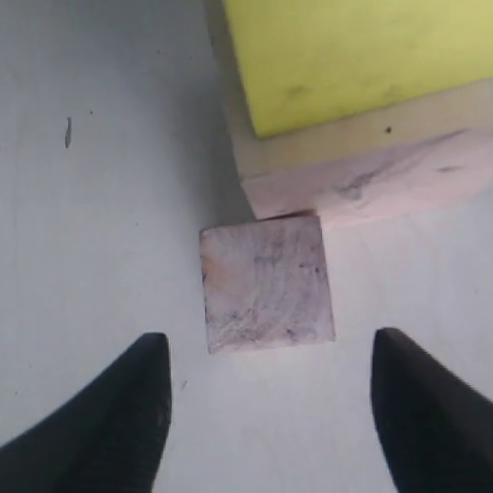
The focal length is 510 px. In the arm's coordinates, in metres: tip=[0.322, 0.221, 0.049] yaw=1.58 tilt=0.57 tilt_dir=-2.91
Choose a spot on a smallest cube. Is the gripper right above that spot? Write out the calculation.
Smallest cube: at (265, 275)
Going straight down, the gripper lands at: (290, 353)
Error right in the picture ≈ -0.006 m
Error up in the picture ≈ 0.025 m
Picture right, in the arm's axes = (cos(yaw), sin(yaw)) = (cos(1.58), sin(1.58)) = (-0.009, 1.000)
Picture up, in the arm's axes = (-sin(yaw), cos(yaw)) = (-1.000, -0.009)
Move = error right × picture right + error up × picture up = -0.006 × (-0.009, 1.000) + 0.025 × (-1.000, -0.009) = (-0.025, -0.006) m
Goal = tip + move = (0.322, 0.221) + (-0.025, -0.006) = (0.297, 0.215) m
Distance to move = √((-0.025)² + (-0.006)²) = 0.026 m
Lined up (within 0.02 m)? 0.026 ≥ 0.02, so no
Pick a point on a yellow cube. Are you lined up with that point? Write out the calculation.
Yellow cube: at (320, 61)
Going straight down, the gripper lands at: (290, 353)
Error right in the picture ≈ 0.012 m
Error up in the picture ≈ 0.059 m
Picture right, in the arm's axes = (cos(yaw), sin(yaw)) = (cos(1.58), sin(1.58)) = (-0.009, 1.000)
Picture up, in the arm's axes = (-sin(yaw), cos(yaw)) = (-1.000, -0.009)
Move = error right × picture right + error up × picture up = 0.012 × (-0.009, 1.000) + 0.059 × (-1.000, -0.009) = (-0.059, 0.011) m
Goal = tip + move = (0.322, 0.221) + (-0.059, 0.011) = (0.263, 0.232) m
Distance to move = √((-0.059)² + 0.011²) = 0.060 m
Lined up (within 0.02 m)? 0.060 ≥ 0.02, so no
